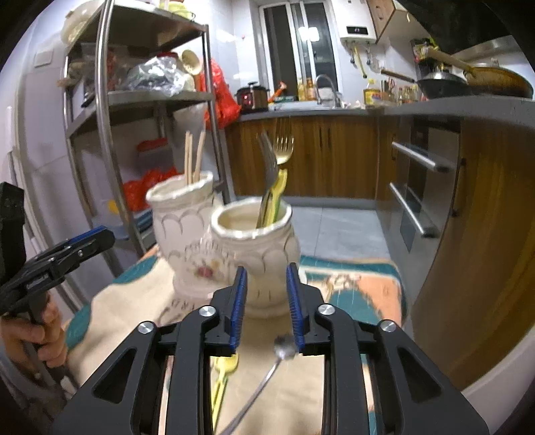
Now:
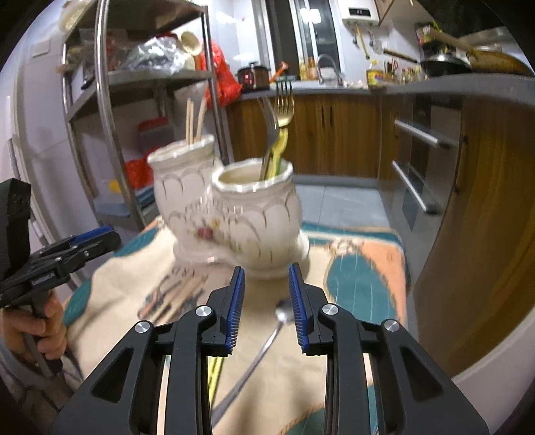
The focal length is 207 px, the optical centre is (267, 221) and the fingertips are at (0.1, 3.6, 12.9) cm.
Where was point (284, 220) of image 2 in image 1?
[282, 264]
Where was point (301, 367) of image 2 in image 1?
[299, 400]
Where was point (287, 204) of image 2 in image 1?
[286, 248]
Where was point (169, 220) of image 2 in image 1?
[169, 258]
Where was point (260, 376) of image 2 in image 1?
[260, 409]
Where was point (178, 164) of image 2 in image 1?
[177, 205]
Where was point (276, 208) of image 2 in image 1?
[275, 254]
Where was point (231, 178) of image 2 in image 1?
[230, 217]
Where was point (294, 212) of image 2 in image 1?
[293, 255]
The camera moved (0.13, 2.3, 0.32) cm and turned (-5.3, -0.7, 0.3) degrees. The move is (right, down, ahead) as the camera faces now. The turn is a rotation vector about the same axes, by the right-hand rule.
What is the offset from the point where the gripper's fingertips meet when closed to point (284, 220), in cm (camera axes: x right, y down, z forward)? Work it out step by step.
Same point in image 1: (282, 264)
Lens distortion: small
With the camera's turn undone = (282, 264) rotated by (5.3, 0.7, -0.3) degrees = (284, 244)
Shift in y = 244 - 220 = 24 px
Pixels from centre = 244 - 221 = 23 px
Depth = (focal length × move down - pixels from centre × move ahead) / shift = (207 × 2.3 - 23 × 0.32) / 24 = (476.1 - 7.36) / 24 = 468.74 / 24 = 19.5 cm
Right of the camera = (x - centre x) × depth / focal length = (284 - 267) × 19.5 / 207 = 1.6 cm
Down from the camera = (y - centre y) × depth / focal length = (220 - 221) × 19.5 / 207 = -0.1 cm
Offset = (right, down, depth) - fingertips = (1.6, -0.1, 19.5) - (0.1, 3.6, 12.9) = (1.5, -3.7, 6.6) cm
Between the fingers? no
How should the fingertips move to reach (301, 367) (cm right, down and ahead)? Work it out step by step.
Same point in image 1: (299, 400)
Lens distortion: too large to triangulate
Estimated depth ≈ 14.0 cm
Right of the camera ≈ 2.9 cm
Down from the camera ≈ 12.3 cm
Offset = (right, down, depth) - fingertips = (2.9, 12.3, 14.0) - (0.1, 3.6, 12.9) = (2.8, 8.7, 1.1) cm
Between the fingers? no
